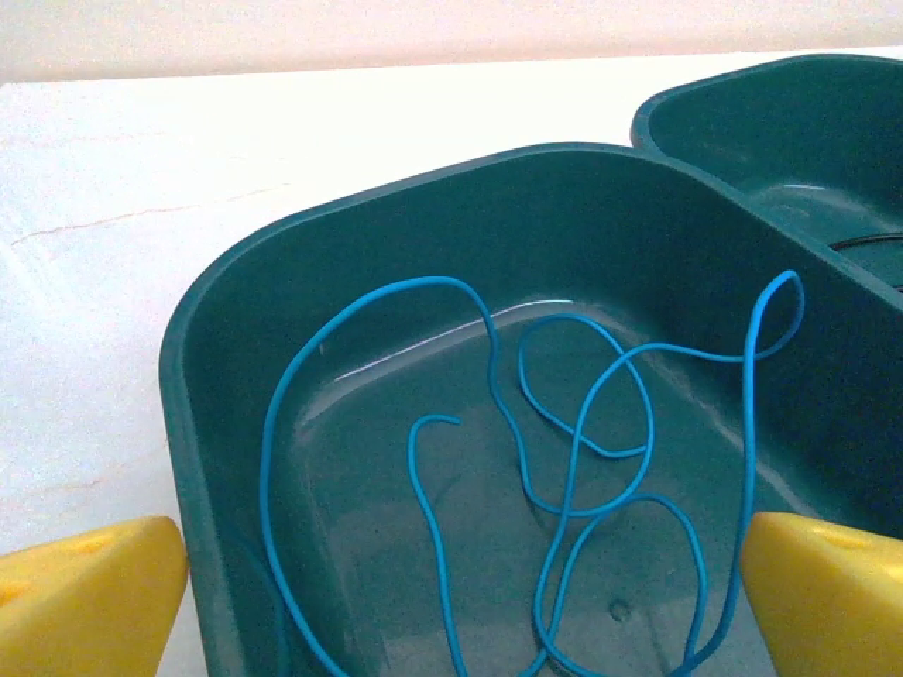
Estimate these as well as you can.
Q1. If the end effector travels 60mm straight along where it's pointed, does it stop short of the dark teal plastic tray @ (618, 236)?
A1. Yes.

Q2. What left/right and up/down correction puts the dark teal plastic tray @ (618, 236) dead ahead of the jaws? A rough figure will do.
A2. Right by 52mm, up by 23mm.

